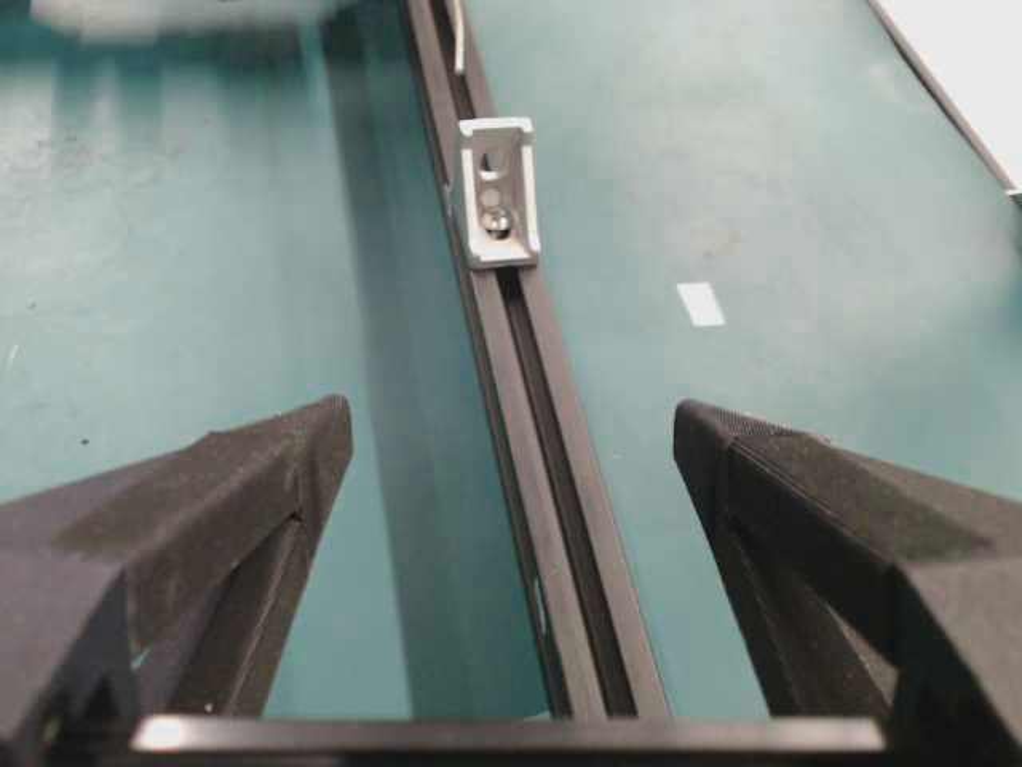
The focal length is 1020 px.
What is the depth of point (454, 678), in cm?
23.1
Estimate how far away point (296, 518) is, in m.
0.14
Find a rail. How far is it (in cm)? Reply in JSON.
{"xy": [543, 480], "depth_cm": 22.5}
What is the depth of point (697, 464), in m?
0.15
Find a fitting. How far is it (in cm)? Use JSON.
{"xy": [497, 192], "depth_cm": 27.5}
